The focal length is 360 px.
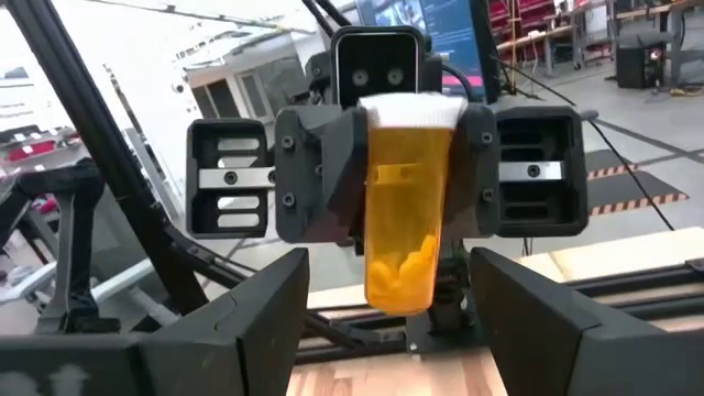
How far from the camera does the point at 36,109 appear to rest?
324.5 centimetres

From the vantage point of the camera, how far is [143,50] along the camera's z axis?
3414mm

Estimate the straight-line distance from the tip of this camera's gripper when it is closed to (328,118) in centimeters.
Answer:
7.3

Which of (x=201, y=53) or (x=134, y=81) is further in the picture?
(x=201, y=53)

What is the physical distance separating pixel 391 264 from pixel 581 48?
5873 millimetres

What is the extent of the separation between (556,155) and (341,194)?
0.389 ft

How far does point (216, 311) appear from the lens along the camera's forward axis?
0.067 metres

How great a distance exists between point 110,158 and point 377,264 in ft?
1.448

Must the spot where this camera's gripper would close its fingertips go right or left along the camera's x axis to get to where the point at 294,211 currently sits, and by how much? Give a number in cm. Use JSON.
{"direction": "left", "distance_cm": 3.5}

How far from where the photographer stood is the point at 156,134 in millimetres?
3586

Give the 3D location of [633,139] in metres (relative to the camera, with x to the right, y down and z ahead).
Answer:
(2.437, -0.543, 3.065)

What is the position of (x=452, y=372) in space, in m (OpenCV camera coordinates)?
(0.130, 0.221, 0.460)

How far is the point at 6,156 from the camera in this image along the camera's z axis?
313.1 cm

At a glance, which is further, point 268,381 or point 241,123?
point 241,123

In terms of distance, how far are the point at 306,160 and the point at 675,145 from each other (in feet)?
11.836

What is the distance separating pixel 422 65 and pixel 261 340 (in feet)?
0.556

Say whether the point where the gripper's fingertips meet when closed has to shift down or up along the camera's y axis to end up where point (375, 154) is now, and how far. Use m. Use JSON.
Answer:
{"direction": "up", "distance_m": 0.033}

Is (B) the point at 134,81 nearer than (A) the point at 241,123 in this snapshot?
No

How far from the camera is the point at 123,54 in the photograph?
10.832ft

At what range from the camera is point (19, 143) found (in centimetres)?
317.4

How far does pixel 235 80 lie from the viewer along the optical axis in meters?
4.386

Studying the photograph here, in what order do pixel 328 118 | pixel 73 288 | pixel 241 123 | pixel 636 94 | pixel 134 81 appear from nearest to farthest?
pixel 328 118
pixel 241 123
pixel 73 288
pixel 134 81
pixel 636 94

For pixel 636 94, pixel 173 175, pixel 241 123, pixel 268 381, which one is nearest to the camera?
pixel 268 381

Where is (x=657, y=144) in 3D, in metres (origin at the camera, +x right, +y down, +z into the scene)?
(2.462, -0.461, 2.850)

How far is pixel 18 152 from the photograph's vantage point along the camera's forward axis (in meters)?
3.174

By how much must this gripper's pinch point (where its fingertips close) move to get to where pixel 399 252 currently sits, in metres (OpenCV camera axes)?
(0.005, -0.002, 0.010)

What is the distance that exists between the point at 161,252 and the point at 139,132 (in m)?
3.633
